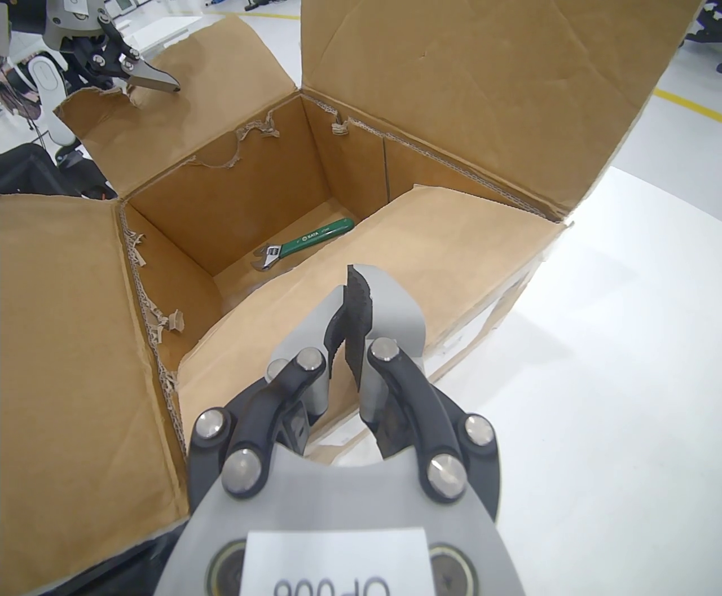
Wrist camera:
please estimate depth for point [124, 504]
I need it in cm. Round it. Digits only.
11
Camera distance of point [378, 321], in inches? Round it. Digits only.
4
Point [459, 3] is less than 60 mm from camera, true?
No
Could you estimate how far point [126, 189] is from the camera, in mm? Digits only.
274
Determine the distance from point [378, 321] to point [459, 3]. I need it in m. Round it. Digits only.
0.19
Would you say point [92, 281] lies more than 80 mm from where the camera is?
Yes
